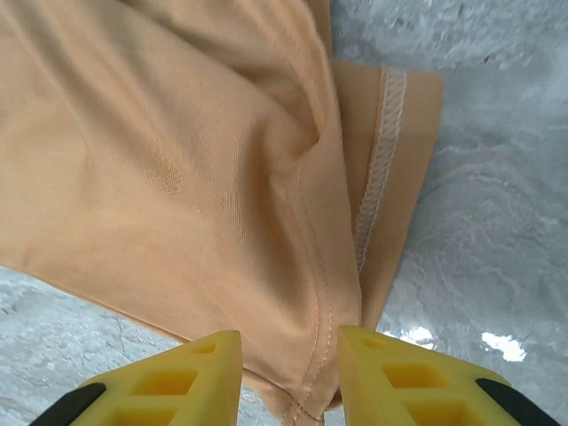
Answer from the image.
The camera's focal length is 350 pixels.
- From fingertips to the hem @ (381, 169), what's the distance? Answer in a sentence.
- The Euclidean distance from the gripper fingertips to the hem @ (381, 169) is 0.065 meters.
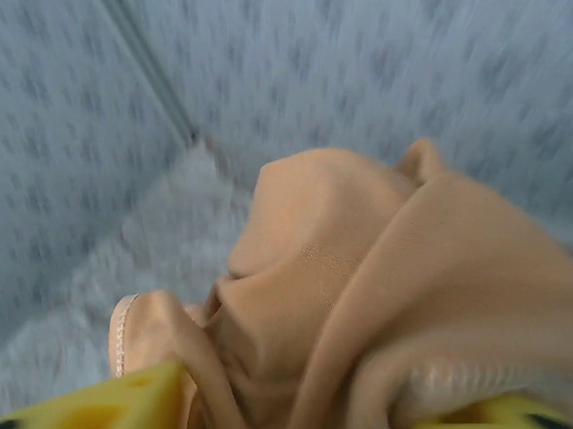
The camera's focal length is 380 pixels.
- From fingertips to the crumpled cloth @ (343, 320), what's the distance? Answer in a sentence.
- The Euclidean distance from the gripper fingertips to the crumpled cloth @ (343, 320) is 0.027 meters.
